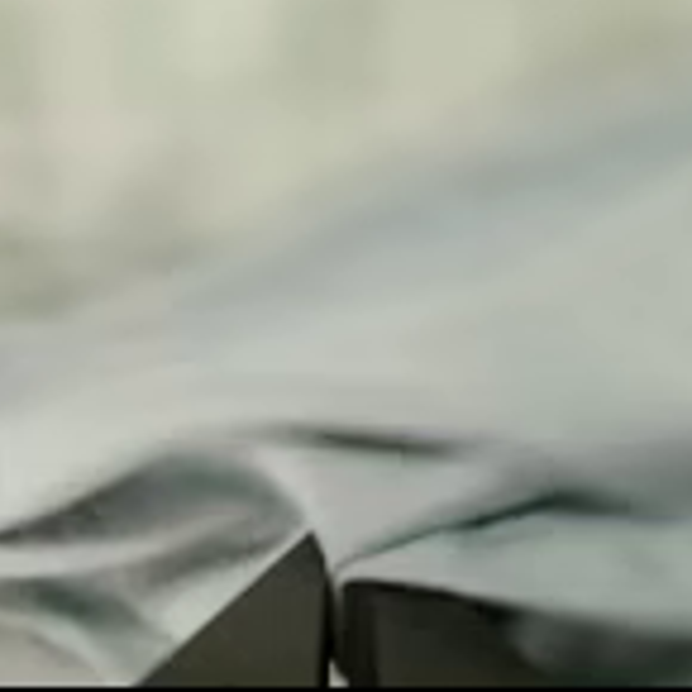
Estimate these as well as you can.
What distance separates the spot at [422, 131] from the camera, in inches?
11.3 in, roughly.
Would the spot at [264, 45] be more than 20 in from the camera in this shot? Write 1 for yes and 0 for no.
0
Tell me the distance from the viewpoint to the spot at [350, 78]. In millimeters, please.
It's 288 mm away.
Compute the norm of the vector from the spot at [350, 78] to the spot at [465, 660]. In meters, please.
Around 0.187 m, point to point.
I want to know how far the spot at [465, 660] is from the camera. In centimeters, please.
I'd estimate 13.8 cm.
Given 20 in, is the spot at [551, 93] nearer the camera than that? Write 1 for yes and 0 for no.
1
